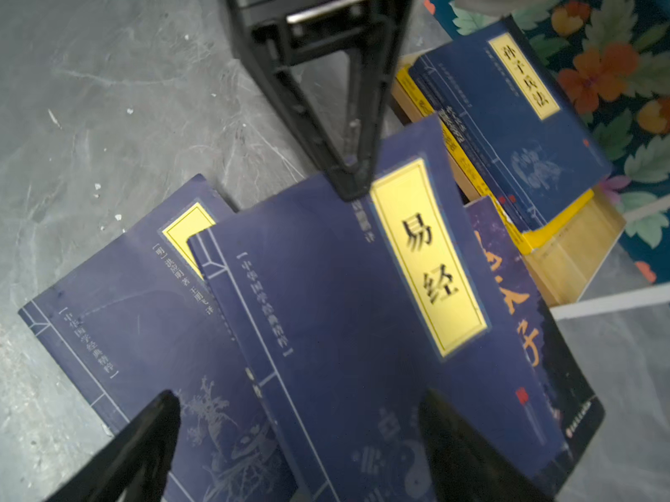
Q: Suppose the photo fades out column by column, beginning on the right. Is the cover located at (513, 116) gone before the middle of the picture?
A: Yes
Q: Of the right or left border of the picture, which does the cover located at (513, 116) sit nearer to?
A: Right
